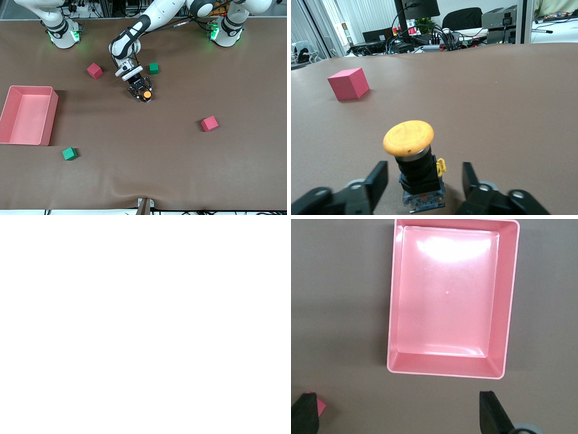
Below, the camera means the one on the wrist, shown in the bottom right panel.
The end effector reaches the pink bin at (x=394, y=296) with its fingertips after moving 1.3 in to the left, 0.5 in up and 16.4 in forward.
